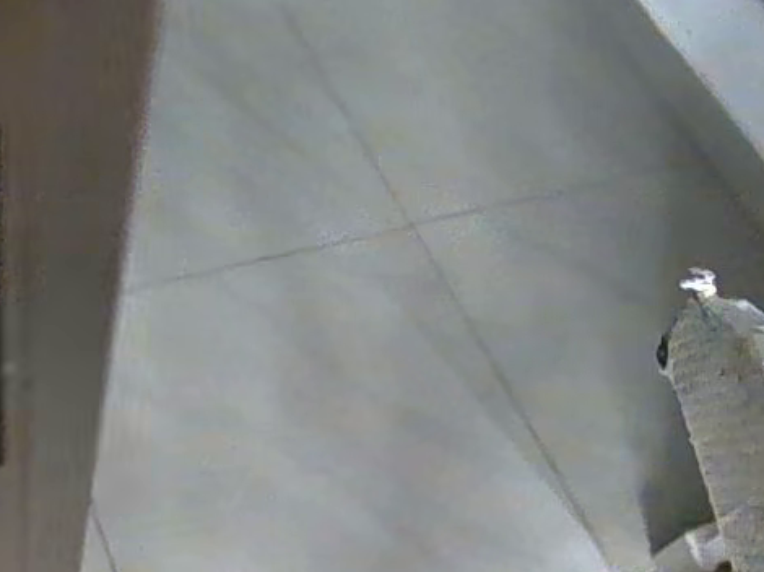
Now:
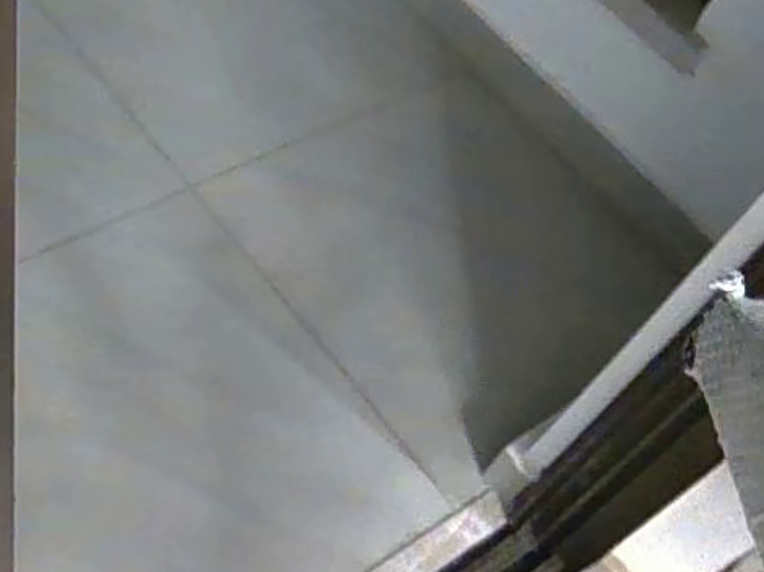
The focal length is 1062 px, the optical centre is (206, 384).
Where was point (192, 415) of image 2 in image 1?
[378, 440]
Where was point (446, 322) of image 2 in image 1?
[640, 402]
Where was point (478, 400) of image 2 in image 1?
[660, 484]
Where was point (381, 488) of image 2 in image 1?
[550, 549]
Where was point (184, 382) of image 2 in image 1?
[375, 408]
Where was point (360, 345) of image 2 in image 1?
[550, 407]
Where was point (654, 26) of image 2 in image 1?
out of view
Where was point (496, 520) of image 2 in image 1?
out of view
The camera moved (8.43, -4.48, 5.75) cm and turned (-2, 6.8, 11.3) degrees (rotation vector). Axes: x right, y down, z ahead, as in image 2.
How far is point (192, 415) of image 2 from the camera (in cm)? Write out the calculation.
Same point in image 1: (378, 440)
Lens distortion: small
With the camera's turn undone = (378, 440) rotated by (2, -6.8, -11.3) degrees = (255, 381)
Disparity in x = 255 - 192 = 63 px
Pixels from centre = 255 - 206 = 49 px
Depth = (focal length * move right - pixels from centre * move ahead) / disparity = (1062 * 8.43 - 49 * 5.75) / 63 = (8952.66 - 281.75) / 63 = 8670.91 / 63 = 137.6 cm
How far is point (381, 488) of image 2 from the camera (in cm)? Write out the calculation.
Same point in image 1: (550, 549)
Lens distortion: small
With the camera's turn undone = (550, 549) rotated by (2, -6.8, -11.3) degrees = (436, 451)
Disparity in x = 436 - 381 = 55 px
Pixels from centre = 436 - 206 = 230 px
Depth = (focal length * move right - pixels from centre * move ahead) / disparity = (1062 * 8.43 - 230 * 5.75) / 55 = (8952.66 - 1322.5) / 55 = 7630.16 / 55 = 138.7 cm
